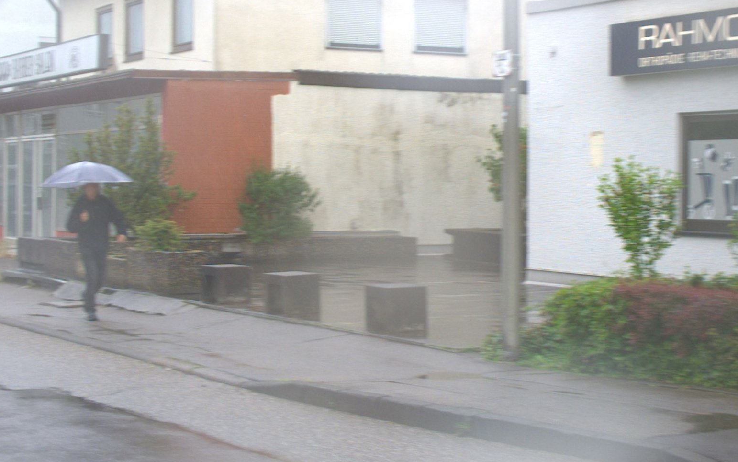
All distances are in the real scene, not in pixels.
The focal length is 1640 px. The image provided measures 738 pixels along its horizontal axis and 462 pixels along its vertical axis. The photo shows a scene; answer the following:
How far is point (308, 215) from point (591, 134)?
7.95 metres

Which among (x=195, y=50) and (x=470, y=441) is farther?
(x=195, y=50)

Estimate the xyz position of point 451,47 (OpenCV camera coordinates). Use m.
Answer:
(1.63, -3.59, 32.34)

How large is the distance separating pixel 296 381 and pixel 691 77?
25.6 feet

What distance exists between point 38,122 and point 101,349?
1960cm

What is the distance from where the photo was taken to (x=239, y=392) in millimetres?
12272

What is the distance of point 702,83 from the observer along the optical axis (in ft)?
59.6

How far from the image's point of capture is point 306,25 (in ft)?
101

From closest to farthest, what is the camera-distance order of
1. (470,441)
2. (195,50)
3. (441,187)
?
(470,441) → (441,187) → (195,50)

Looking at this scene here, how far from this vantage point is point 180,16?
32.4 m

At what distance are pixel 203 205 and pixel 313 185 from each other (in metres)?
1.84

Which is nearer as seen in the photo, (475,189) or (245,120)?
(245,120)

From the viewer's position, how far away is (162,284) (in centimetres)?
2024

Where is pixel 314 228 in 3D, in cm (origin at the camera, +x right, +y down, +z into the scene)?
(-91, -4, 2719)

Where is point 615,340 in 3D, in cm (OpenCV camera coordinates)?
(179, 79, 1195)

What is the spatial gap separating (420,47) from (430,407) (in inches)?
871

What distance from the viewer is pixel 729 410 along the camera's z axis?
10.3 metres

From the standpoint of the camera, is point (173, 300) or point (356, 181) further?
point (356, 181)

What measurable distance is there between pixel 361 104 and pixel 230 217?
3057 millimetres

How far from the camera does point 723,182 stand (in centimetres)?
1801

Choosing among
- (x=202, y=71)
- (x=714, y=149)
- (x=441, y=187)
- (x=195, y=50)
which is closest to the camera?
(x=714, y=149)

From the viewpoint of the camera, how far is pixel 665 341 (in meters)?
11.7

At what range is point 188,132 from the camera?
26740mm
